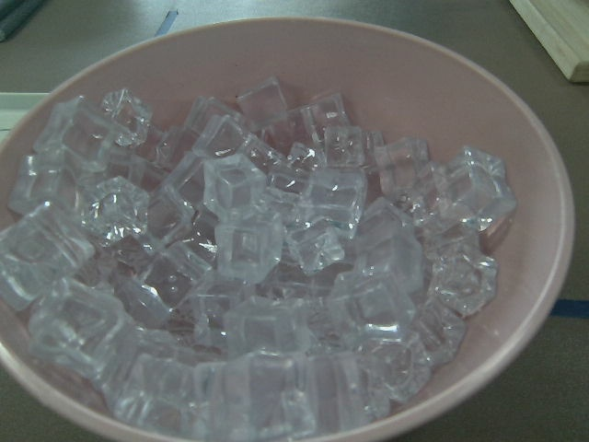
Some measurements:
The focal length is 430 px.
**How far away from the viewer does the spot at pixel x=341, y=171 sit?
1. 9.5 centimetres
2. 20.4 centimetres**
2

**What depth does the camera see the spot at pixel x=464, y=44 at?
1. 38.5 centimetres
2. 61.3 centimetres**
1

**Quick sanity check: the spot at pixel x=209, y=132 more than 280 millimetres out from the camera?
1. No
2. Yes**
1

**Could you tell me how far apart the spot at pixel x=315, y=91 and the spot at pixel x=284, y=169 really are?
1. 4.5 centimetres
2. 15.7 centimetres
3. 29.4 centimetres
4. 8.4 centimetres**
1

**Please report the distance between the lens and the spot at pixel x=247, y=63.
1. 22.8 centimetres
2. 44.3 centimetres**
1

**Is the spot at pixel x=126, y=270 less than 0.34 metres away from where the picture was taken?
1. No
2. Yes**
2

